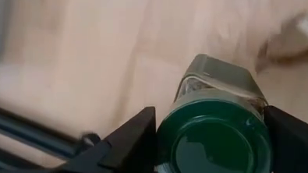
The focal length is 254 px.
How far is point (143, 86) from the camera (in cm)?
26.0
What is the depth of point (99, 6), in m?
0.26
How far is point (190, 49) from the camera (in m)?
0.24
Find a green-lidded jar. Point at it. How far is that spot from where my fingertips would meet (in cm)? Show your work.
Where the fingertips would meet: at (207, 121), depth ≈ 11.0 cm
Green-lidded jar: at (214, 144), depth ≈ 8.5 cm
Forward = object depth − fingertip depth = 8.5 − 11.0 = -2.5 cm
Right of the fingertips ≈ 0.0 cm
Down from the fingertips ≈ 0.4 cm
Total distance = √(forward² + right² + down²) = √((-2.5)² + 0.0² + 0.4²) = 2.5 cm
